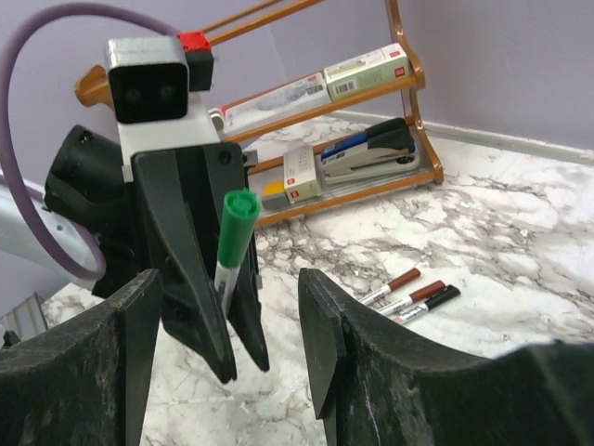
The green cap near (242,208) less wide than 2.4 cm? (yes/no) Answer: yes
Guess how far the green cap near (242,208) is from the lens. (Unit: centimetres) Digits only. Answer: 13.2
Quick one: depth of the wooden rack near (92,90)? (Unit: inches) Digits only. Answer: 24.3
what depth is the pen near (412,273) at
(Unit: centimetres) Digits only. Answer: 49.2
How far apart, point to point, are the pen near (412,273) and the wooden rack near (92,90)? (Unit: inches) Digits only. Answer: 20.9
